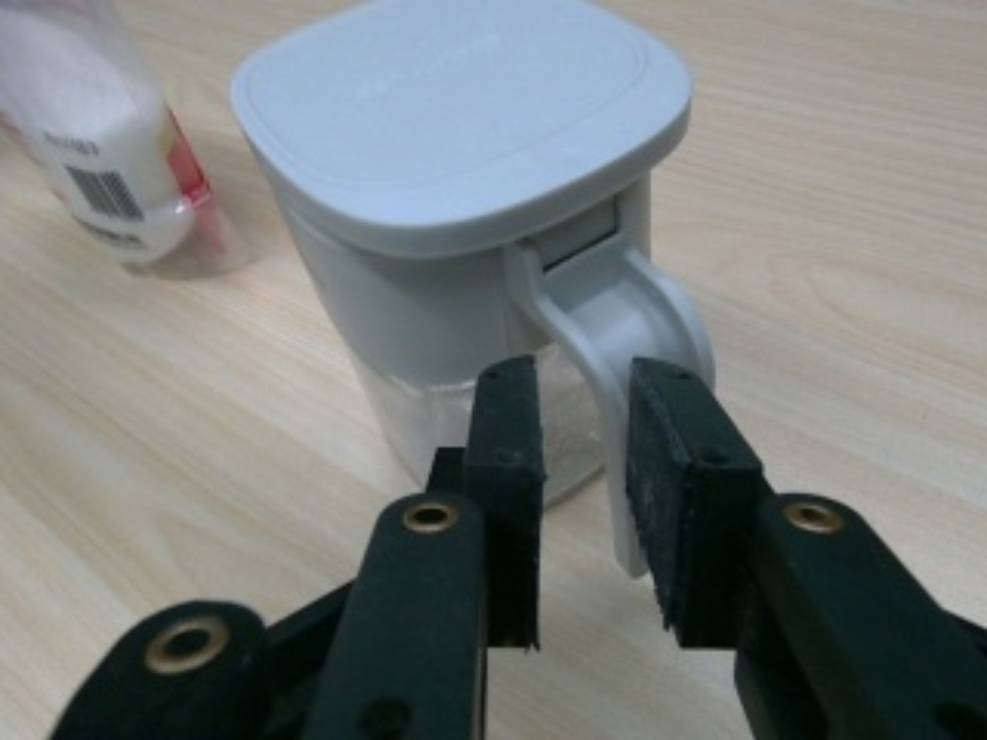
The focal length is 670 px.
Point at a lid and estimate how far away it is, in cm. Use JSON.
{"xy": [448, 118], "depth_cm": 12.0}
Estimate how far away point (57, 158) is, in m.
0.231
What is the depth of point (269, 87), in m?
0.131
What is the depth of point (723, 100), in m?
0.323
